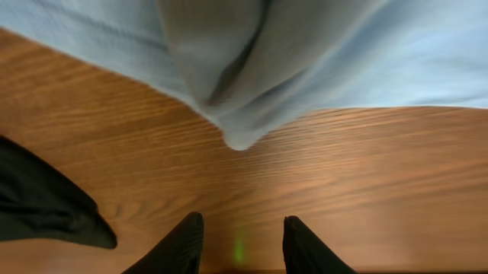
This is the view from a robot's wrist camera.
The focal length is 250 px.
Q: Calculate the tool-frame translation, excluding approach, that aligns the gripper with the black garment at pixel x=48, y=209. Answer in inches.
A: 7.6 inches to the left and 3.8 inches down
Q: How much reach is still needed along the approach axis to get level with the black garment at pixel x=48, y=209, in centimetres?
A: 11.3 centimetres
